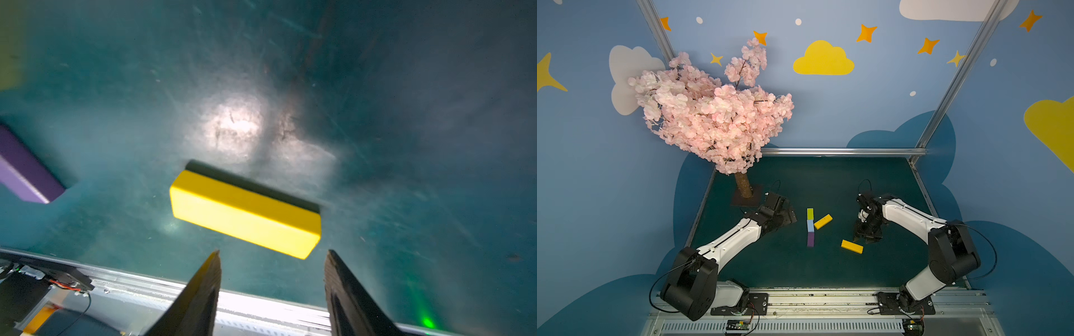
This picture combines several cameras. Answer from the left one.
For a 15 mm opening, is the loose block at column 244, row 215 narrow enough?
no
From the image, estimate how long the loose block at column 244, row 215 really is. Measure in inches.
about 3.5 in
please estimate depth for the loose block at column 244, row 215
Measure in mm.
about 107 mm
